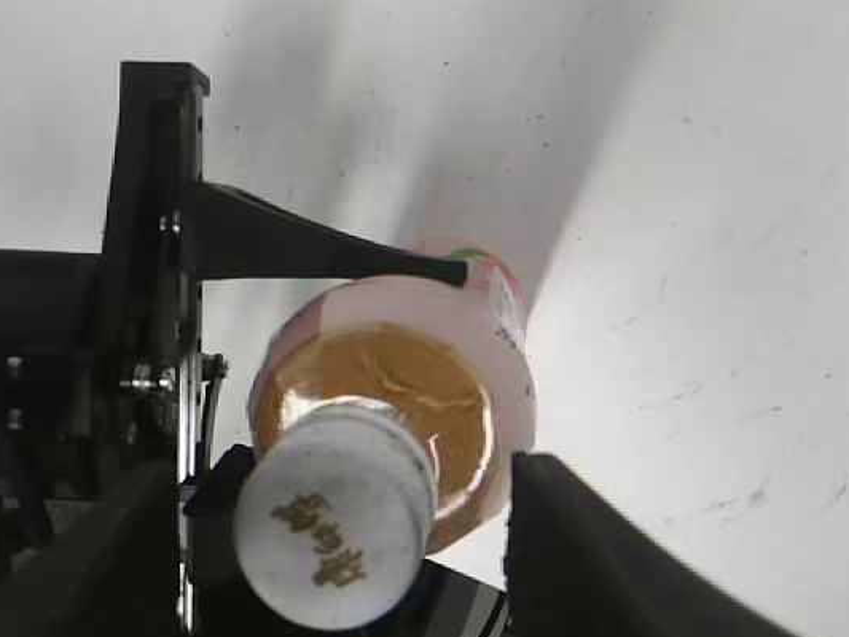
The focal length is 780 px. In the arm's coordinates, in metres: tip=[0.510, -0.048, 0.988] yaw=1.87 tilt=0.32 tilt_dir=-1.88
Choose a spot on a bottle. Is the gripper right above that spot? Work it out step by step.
Bottle: at (477, 339)
Going straight down, the gripper lands at: (345, 515)
Error right in the picture ≈ 0.016 m
Error up in the picture ≈ 0.018 m
Picture right, in the arm's axes = (cos(yaw), sin(yaw)) = (cos(1.87), sin(1.87)) = (-0.295, 0.956)
Picture up, in the arm's axes = (-sin(yaw), cos(yaw)) = (-0.956, -0.295)
Move = error right × picture right + error up × picture up = 0.016 × (-0.295, 0.956) + 0.018 × (-0.956, -0.295) = (-0.022, 0.010) m
Target = tip + move = (0.510, -0.048) + (-0.022, 0.010) = (0.488, -0.038) m
Distance to move = √((-0.022)² + 0.010²) = 0.024 m
Lined up (within 0.02 m)? 0.024 ≥ 0.02, so no
